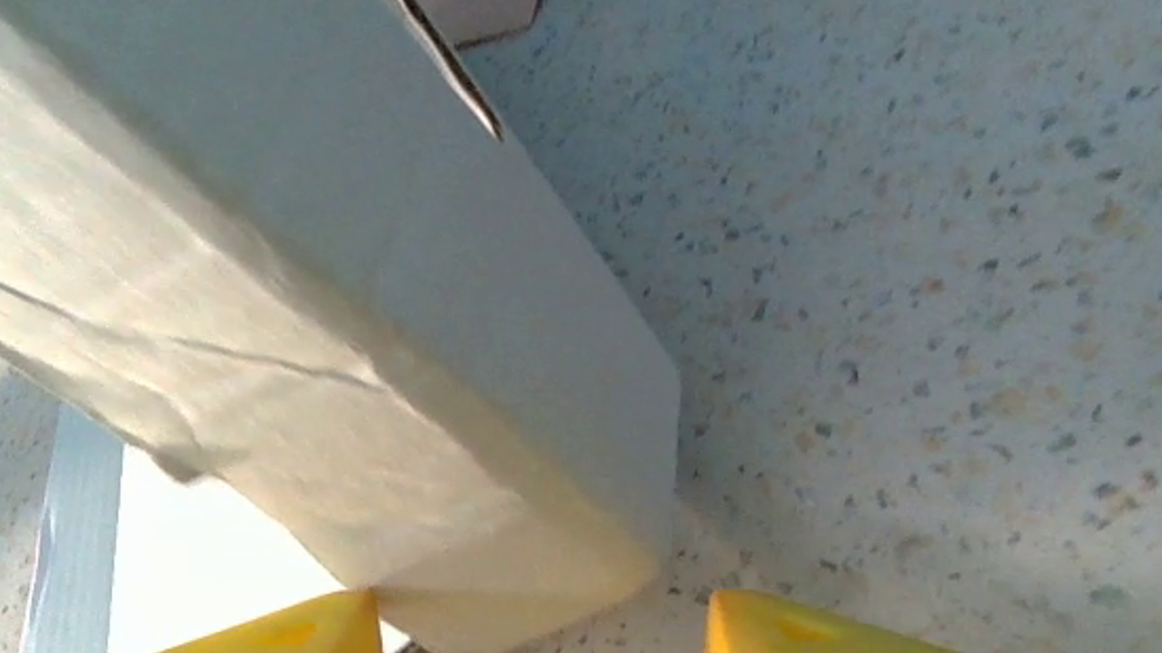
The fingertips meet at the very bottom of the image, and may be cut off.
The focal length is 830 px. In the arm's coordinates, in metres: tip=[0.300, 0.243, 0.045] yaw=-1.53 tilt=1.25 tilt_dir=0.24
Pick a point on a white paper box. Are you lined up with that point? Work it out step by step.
White paper box: pixel (157, 148)
Where the gripper would land if it went straight down: (545, 637)
Gap right in the picture ≈ 0.006 m (as if seen from straight overhead; perspective puts the point's pixel left of the landing spot)
Gap up in the picture ≈ 0.012 m
Picture right, in the arm's axes = (cos(yaw), sin(yaw)) = (cos(-1.53), sin(-1.53)) = (0.041, -0.999)
Picture up, in the arm's axes = (-sin(yaw), cos(yaw)) = (0.999, 0.041)
Move = gap right · picture right + gap up · picture up = 0.006 · (0.041, -0.999) + 0.012 · (0.999, 0.041) = (0.012, -0.006) m
Goal = tip + move = (0.300, 0.243) + (0.012, -0.006) = (0.312, 0.237) m
Distance to move = √(0.012² + (-0.006)²) = 0.013 m
Lined up (within 0.02 m)? 0.013 < 0.02, so yes
